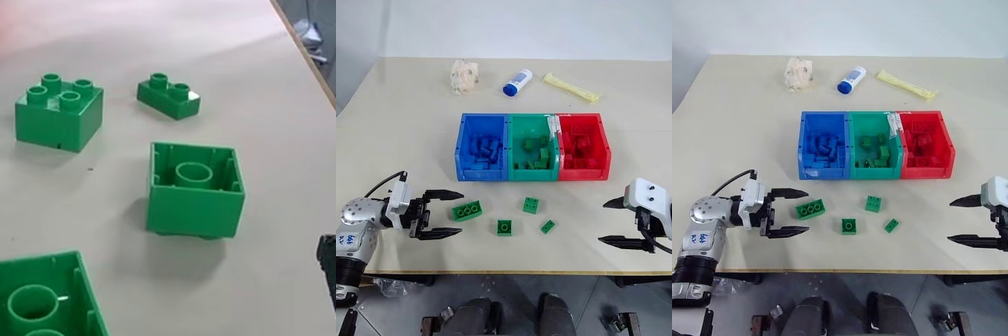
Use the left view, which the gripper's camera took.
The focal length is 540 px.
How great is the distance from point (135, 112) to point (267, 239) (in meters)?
0.105

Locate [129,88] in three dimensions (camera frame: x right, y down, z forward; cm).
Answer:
(-2.2, -4.3, 29.7)

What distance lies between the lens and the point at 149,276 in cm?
17.6

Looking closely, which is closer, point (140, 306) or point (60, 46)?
point (140, 306)

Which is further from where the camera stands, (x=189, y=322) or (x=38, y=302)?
(x=189, y=322)

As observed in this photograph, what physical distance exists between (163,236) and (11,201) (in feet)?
0.195

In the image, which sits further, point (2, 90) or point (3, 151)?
point (2, 90)

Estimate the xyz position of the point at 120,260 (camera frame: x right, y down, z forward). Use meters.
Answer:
(-0.016, 0.031, 0.181)

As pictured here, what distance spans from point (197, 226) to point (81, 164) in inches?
2.57

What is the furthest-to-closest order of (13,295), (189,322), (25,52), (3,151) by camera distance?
1. (25,52)
2. (3,151)
3. (189,322)
4. (13,295)

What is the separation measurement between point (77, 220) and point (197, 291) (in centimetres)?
5.3

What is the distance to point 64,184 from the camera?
0.215 metres

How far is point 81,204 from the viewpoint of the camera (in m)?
0.205

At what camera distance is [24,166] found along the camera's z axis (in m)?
0.223

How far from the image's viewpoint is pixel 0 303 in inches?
5.25

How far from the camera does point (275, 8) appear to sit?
44.4cm

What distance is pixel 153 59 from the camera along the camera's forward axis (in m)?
0.332

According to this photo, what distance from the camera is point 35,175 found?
8.59 inches

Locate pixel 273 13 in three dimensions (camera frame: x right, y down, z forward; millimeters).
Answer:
(78, -116, 432)

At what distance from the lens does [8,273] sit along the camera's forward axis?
0.437 feet

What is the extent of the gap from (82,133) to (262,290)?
0.104 metres

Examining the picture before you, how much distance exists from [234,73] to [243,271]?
16.8cm

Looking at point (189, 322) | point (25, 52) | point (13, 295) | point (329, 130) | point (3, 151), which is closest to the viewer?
point (13, 295)
